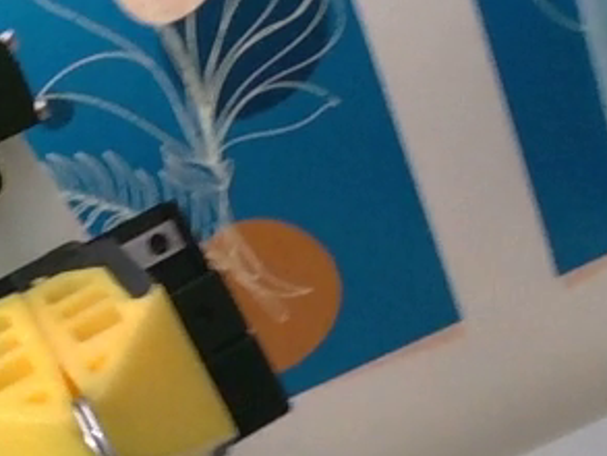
In the comparison between the spot at x=581, y=19 and the spot at x=77, y=200, the closer to the camera is the spot at x=77, y=200.
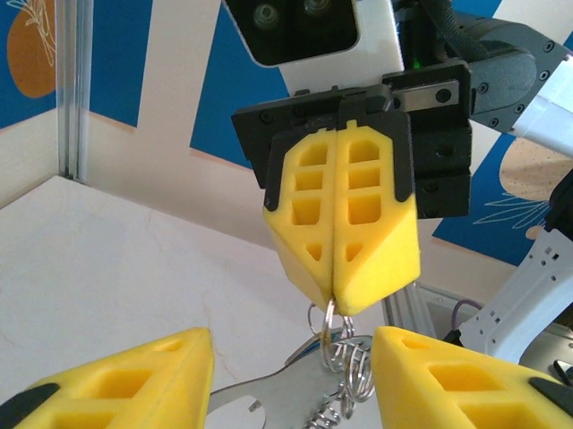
In the comparison between the spot at x=255, y=28 and the spot at x=442, y=206, the closer to the camera is the spot at x=255, y=28.
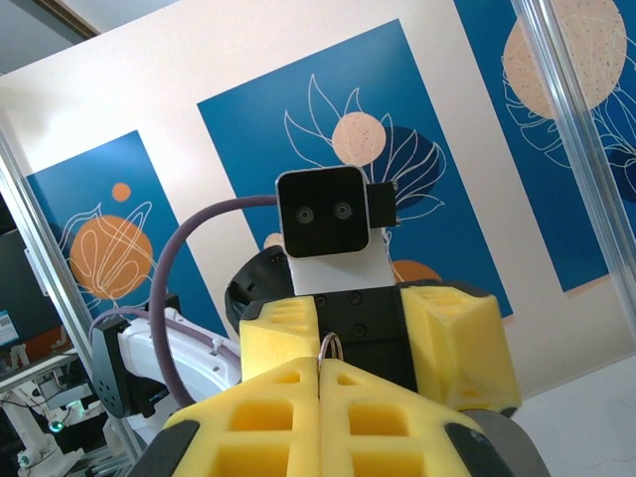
In the comparison between the spot at x=272, y=386 and the spot at x=581, y=27, the closer to the camera is the spot at x=272, y=386.
